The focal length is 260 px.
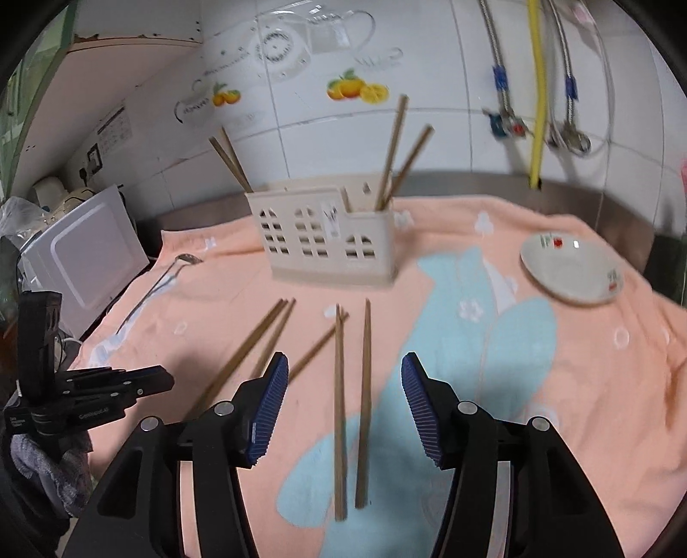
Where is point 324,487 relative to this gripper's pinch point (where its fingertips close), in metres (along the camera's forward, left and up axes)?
(0.036, 0.015, -0.116)

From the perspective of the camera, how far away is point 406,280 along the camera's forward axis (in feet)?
1.179

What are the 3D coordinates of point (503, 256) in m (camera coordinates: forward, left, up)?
(0.367, -0.257, 0.058)

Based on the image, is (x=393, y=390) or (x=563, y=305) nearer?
(x=393, y=390)

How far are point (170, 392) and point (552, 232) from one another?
614 millimetres

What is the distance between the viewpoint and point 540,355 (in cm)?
21.6

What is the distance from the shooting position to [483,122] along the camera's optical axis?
0.325 metres

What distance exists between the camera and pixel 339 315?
1.043ft

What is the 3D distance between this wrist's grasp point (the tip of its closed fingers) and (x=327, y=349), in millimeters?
156

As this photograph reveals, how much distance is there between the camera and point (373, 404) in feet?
0.724

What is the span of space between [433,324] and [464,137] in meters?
0.318

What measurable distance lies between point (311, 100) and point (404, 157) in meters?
0.189

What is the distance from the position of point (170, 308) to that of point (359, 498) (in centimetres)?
40.5

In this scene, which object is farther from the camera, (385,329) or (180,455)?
(385,329)

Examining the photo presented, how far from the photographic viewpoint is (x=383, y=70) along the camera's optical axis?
0.307 m

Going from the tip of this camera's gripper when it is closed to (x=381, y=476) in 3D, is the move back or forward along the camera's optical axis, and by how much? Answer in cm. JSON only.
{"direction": "forward", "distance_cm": 3.7}

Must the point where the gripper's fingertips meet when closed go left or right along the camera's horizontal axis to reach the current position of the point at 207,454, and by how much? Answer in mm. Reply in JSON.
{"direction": "left", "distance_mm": 38}

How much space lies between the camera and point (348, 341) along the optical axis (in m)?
0.287

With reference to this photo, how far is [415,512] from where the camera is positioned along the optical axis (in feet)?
0.448

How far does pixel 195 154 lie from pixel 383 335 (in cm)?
51.8

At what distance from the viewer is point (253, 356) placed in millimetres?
287

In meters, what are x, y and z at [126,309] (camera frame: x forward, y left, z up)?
(0.402, 0.440, -0.035)

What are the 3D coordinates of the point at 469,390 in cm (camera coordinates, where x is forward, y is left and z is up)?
(21.0, -11.5, -9.0)

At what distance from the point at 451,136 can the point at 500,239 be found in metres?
0.193

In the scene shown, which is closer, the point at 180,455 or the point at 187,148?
the point at 180,455

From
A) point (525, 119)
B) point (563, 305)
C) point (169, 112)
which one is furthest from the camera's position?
point (169, 112)

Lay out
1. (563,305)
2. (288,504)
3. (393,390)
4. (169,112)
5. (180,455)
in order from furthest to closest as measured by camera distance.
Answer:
(169,112) > (563,305) > (393,390) > (288,504) > (180,455)
